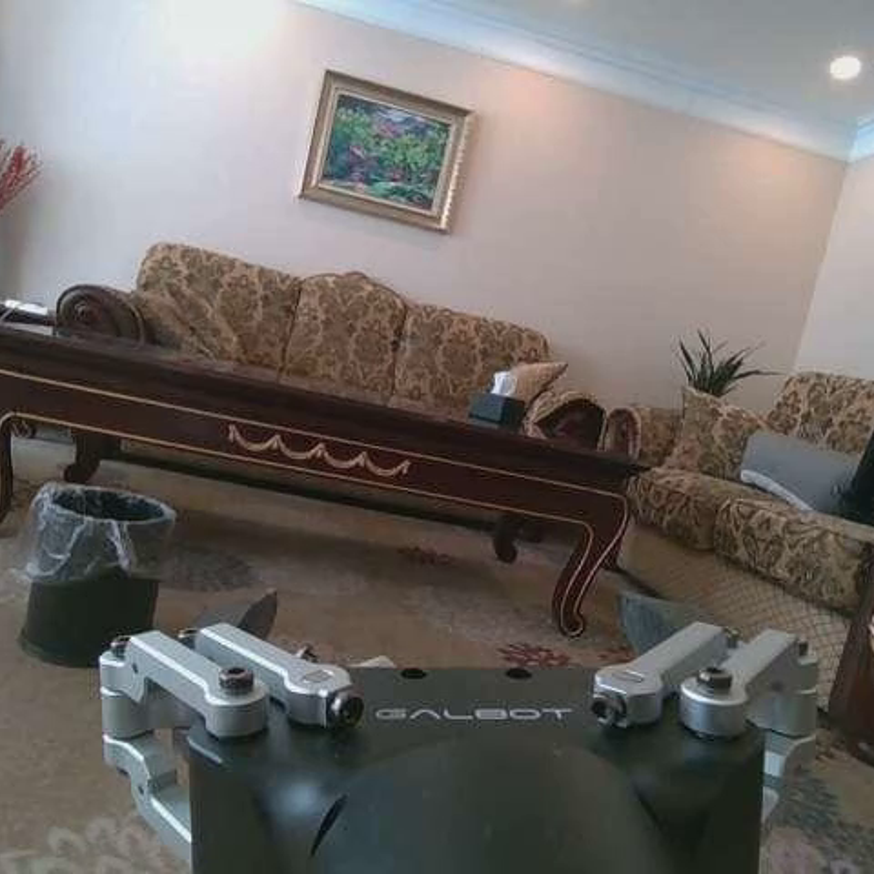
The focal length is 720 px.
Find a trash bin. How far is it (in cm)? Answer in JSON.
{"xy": [97, 541], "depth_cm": 116.4}
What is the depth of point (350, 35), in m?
3.56
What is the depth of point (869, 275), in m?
3.67
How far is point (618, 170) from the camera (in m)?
3.82
